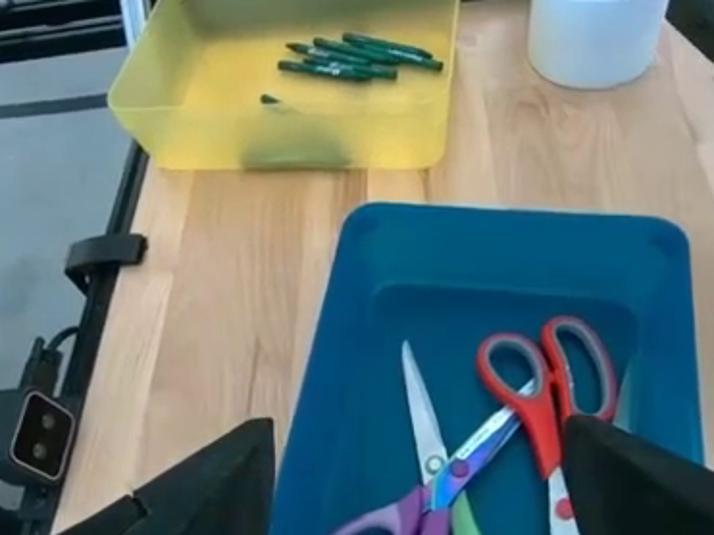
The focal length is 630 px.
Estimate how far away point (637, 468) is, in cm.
8.2
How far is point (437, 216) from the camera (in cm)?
35.4
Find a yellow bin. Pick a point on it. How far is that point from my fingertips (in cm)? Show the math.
Where the fingertips would meet: pixel (417, 438), depth: about 10.9 cm
Yellow bin: pixel (197, 74), depth: about 55.0 cm
Forward = object depth - fingertip depth = 55.0 - 10.9 = 44.1 cm
Right of the fingertips: about -15.2 cm
Down from the fingertips: about -24.7 cm
Total distance = sqrt(forward^2 + right^2 + down^2) = sqrt(44.1^2 + (-15.2)^2 + (-24.7)^2) = 52.8 cm
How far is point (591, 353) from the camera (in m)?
0.351
